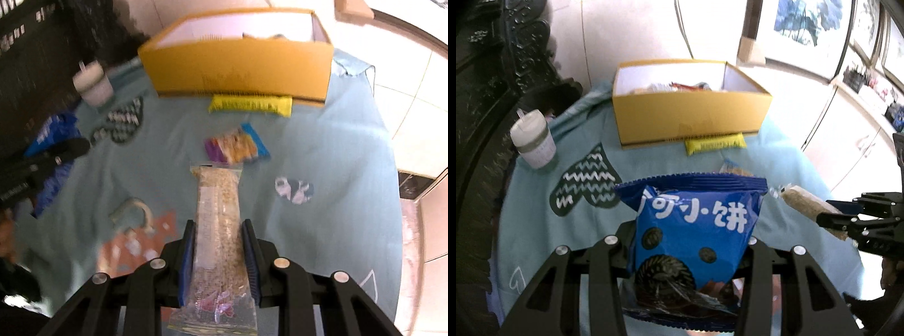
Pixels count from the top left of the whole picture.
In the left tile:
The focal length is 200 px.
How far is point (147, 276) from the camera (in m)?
0.069
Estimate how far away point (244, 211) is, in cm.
22.2
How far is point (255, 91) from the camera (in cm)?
32.8
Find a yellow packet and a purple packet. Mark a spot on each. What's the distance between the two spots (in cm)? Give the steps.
Yellow packet: pixel (250, 105), depth ≈ 30.5 cm
Purple packet: pixel (236, 148), depth ≈ 26.6 cm
Gap across the image ≈ 8.3 cm
Depth gap = 30.5 - 26.6 = 3.9 cm
Distance = √(gap across the image² + depth gap²) = √(8.3² + 3.9²) = 9.2 cm
